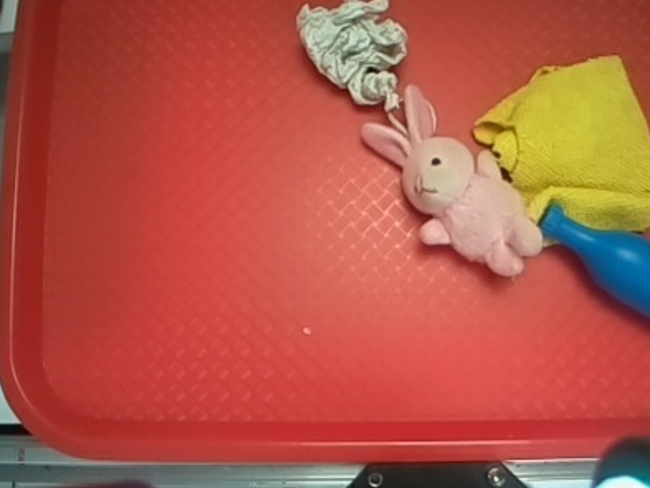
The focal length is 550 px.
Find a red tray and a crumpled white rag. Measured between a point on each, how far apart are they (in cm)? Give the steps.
Red tray: pixel (224, 349), depth ≈ 28.5 cm
Crumpled white rag: pixel (351, 42), depth ≈ 26.4 cm
Offset across the image ≈ 16.7 cm
Depth offset = 28.5 − 26.4 = 2.1 cm
Straight-line distance = √(offset across the image² + depth offset²) = √(16.7² + 2.1²) = 16.8 cm
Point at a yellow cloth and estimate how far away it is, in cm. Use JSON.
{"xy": [587, 144], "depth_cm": 26.9}
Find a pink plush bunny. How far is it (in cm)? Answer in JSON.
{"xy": [452, 189], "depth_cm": 25.4}
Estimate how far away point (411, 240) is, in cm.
29.0
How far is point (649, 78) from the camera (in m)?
0.299
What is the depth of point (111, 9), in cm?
29.3
